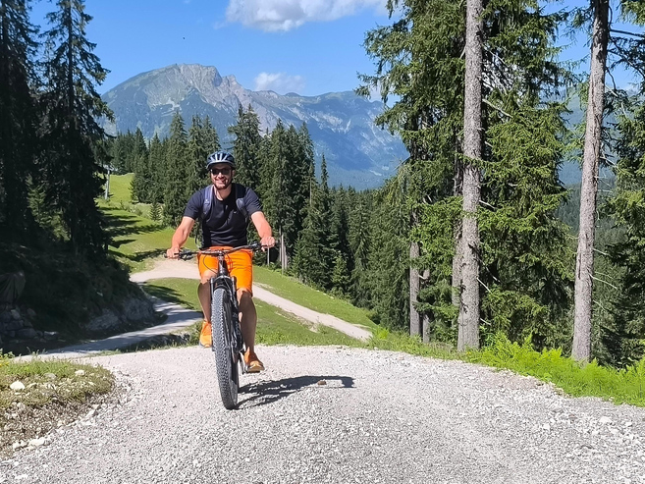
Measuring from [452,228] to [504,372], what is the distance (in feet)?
17.9

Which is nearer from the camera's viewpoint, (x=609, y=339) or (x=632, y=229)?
(x=632, y=229)

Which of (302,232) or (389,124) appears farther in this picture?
(302,232)

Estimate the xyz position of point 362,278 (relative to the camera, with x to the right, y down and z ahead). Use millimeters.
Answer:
(5469, 4930, 73597)

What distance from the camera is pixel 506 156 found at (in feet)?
38.9

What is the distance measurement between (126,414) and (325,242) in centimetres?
7182

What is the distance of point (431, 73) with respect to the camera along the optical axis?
1345 centimetres

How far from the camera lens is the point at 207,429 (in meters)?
5.23

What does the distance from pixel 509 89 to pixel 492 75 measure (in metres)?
0.51

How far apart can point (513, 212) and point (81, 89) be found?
29.7 meters

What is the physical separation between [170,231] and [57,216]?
101ft

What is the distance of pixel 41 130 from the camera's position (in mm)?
33380

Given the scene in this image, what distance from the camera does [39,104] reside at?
32351 mm

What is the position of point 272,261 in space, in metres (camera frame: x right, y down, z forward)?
(-7.03, 2.76, 76.26)

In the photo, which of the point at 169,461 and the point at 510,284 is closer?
the point at 169,461

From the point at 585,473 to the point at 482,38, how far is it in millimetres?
10064

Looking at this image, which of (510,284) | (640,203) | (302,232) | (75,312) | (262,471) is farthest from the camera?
(302,232)

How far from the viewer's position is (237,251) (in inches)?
246

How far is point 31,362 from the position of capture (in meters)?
7.64

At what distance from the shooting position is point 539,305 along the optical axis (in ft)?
43.3

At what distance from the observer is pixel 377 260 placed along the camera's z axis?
2354 inches

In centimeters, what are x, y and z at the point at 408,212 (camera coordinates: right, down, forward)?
(286, -97, 1796)

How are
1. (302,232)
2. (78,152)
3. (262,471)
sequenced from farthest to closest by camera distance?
(302,232) → (78,152) → (262,471)
